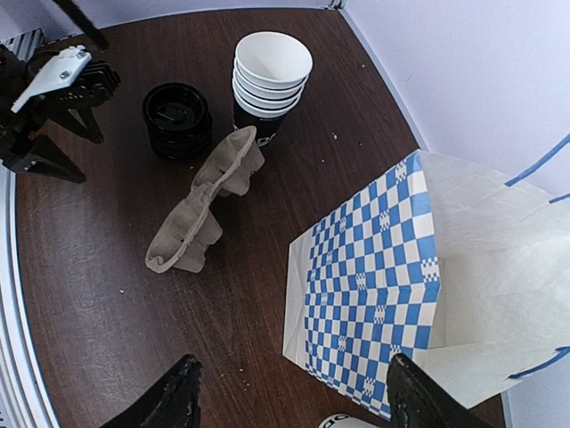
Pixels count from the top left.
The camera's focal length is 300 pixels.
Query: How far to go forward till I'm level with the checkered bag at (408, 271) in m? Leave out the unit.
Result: 0.068
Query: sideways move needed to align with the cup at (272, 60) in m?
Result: 0.022 left
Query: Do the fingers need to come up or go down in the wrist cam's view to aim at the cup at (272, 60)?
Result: up
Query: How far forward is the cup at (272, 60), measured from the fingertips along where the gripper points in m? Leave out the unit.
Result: 0.292
